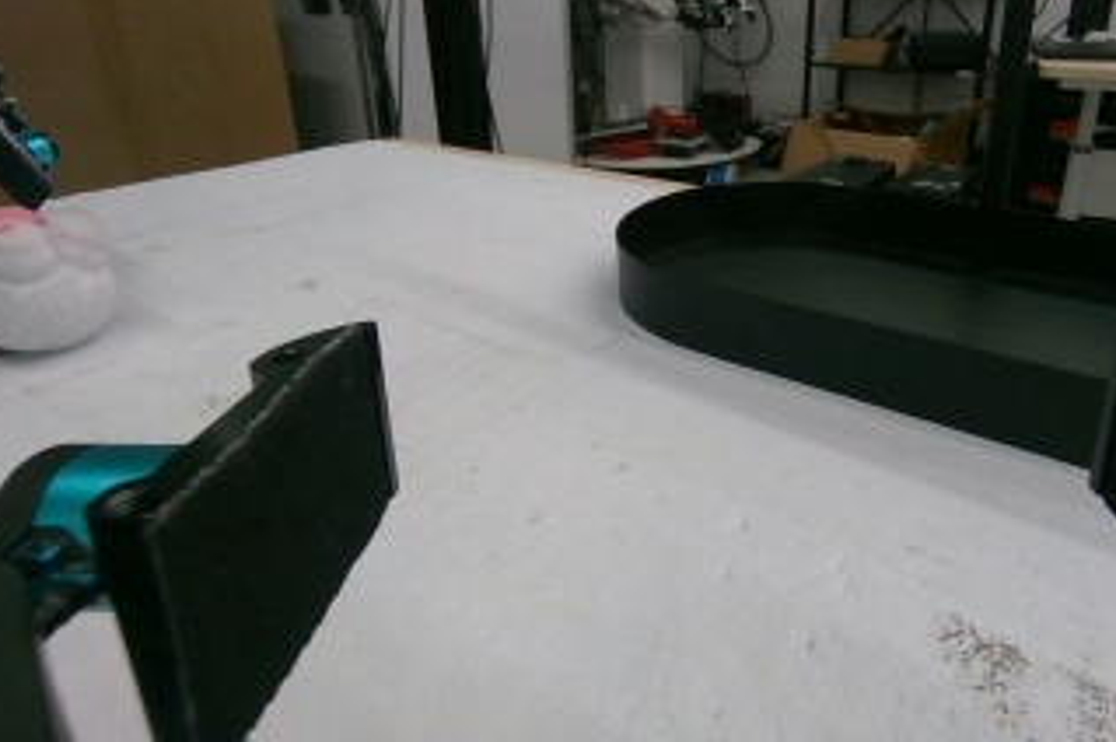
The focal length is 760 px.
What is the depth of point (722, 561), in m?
0.192
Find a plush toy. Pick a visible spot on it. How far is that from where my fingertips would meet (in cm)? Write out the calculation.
Where the fingertips would meet: pixel (722, 365), depth: about 11.2 cm
Plush toy: pixel (15, 260), depth: about 28.0 cm
Forward = object depth - fingertip depth = 28.0 - 11.2 = 16.8 cm
Right of the fingertips: about -24.9 cm
Down from the fingertips: about -2.9 cm
Total distance = sqrt(forward^2 + right^2 + down^2) = sqrt(16.8^2 + (-24.9)^2 + (-2.9)^2) = 30.2 cm
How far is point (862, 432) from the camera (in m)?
0.245
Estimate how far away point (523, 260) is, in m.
0.398
